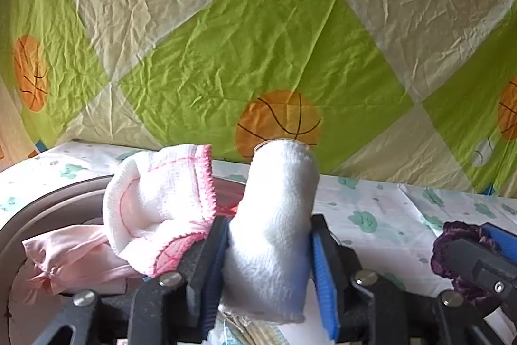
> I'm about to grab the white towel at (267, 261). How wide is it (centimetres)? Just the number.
3.1
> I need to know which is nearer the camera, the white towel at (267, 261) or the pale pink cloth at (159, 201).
white towel
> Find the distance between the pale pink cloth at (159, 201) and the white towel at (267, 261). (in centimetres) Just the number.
12.4
